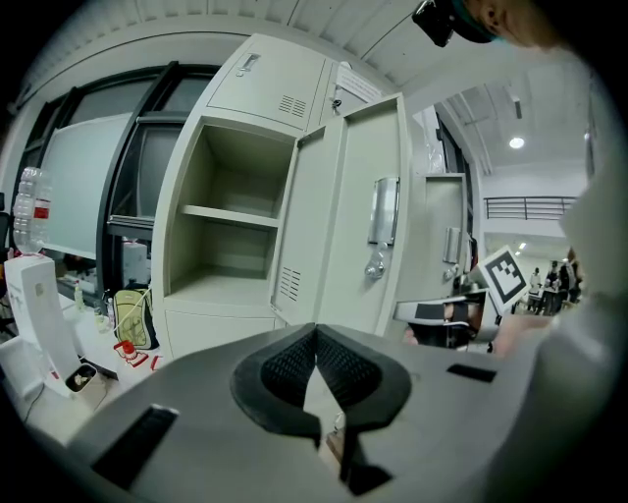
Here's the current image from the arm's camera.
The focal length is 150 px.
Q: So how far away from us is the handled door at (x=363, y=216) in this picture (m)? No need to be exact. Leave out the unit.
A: 0.20
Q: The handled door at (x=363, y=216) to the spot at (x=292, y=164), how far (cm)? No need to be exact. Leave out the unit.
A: 23
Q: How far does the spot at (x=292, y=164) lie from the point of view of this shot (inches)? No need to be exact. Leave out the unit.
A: 13
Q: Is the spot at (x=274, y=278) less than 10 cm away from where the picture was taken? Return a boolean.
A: false
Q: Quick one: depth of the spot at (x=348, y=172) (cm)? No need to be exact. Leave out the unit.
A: 22
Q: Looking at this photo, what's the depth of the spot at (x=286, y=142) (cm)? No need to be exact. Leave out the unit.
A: 33
